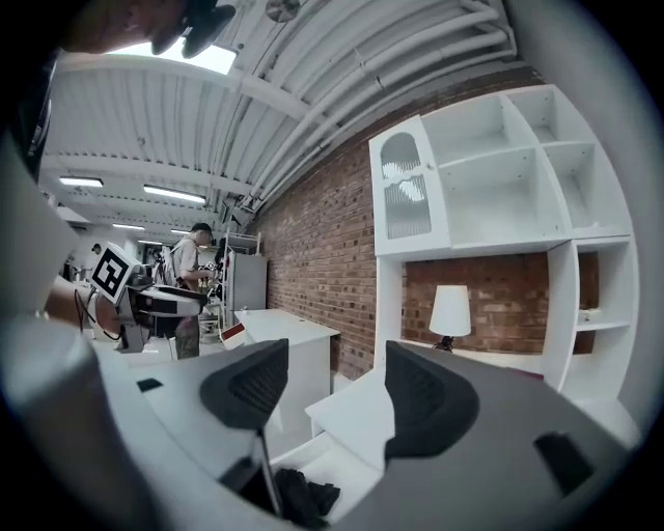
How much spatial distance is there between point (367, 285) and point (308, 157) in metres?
1.549

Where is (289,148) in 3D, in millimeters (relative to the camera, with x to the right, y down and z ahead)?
(-536, -1345, 1541)

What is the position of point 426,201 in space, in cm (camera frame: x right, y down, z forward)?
(33.8, -23.5, 51.5)

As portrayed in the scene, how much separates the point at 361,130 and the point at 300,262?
152.6 cm

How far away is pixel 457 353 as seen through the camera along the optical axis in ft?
1.854

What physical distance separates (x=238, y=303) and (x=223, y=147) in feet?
7.579

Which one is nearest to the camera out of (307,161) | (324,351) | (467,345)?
(467,345)

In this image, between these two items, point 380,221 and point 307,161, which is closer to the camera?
point 380,221

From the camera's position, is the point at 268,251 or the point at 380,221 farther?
the point at 268,251

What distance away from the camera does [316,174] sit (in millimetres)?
1692

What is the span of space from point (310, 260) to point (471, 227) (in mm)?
1353

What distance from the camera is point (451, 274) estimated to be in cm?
69.3

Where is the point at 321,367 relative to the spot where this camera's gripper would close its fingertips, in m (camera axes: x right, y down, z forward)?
(-0.110, 0.747, 0.984)

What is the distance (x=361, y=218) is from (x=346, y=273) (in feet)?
1.451

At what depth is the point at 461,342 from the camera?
2.019 ft

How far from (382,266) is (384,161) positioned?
1.662ft

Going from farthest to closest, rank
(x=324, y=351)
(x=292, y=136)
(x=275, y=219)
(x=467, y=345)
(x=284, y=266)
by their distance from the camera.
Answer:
(x=275, y=219)
(x=284, y=266)
(x=292, y=136)
(x=324, y=351)
(x=467, y=345)

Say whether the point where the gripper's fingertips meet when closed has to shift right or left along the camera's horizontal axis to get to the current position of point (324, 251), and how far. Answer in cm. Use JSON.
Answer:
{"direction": "left", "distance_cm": 10.5}

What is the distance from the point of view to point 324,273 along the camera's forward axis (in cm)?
142.8

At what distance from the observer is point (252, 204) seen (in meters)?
2.756

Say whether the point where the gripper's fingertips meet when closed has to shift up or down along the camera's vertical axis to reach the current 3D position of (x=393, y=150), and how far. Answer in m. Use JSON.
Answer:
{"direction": "up", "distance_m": 0.593}

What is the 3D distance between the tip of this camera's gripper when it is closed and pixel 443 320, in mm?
563

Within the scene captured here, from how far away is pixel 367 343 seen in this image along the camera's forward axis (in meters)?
1.022

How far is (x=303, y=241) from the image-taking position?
173.6 centimetres

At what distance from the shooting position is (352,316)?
1145mm

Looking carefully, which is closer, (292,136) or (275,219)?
(292,136)

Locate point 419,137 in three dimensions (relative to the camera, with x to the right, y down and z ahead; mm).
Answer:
(364, -556, 526)
